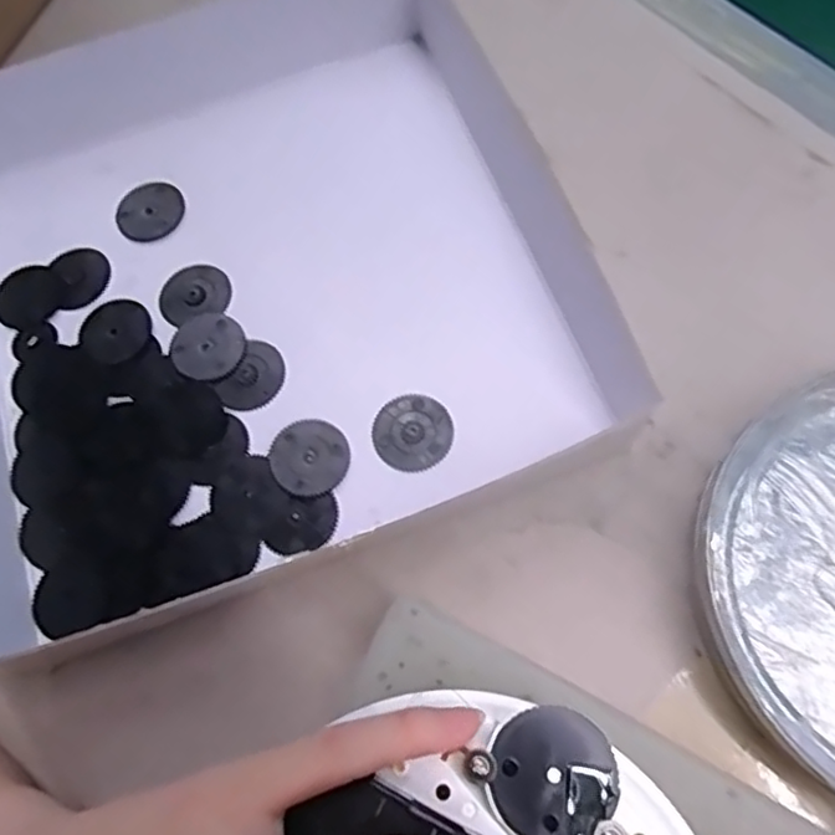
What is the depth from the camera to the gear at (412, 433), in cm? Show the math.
Edge pixels: (371, 433), (454, 433)
True size across the line of sight ≈ 2.8 cm
Size in pixels = 454 − 371 = 83 px
Focal length ≈ 720 px
Distance from the camera = focal length × true size ÷ size in pixels = 720 × 2.8 ÷ 83 = 24.3 cm
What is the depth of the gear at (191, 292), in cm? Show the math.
Edge pixels: (159, 305), (230, 283)
True size across the line of sight ≈ 2.8 cm
Size in pixels = √((230 − 159)² + (305 − 283)²) = 74 px
Distance from the camera = focal length × true size ÷ size in pixels = 720 × 2.8 ÷ 74 = 27.2 cm
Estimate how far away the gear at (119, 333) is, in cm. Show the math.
Edge pixels: (80, 332), (151, 332)
True size across the line of sight ≈ 2.6 cm
Size in pixels = 151 − 80 = 71 px
Distance from the camera = focal length × true size ÷ size in pixels = 720 × 2.6 ÷ 71 = 26.4 cm
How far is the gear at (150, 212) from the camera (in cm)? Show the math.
Edge pixels: (116, 212), (185, 212)
True size across the line of sight ≈ 2.7 cm
Size in pixels = 185 − 116 = 69 px
Distance from the camera = focal length × true size ÷ size in pixels = 720 × 2.7 ÷ 69 = 28.2 cm
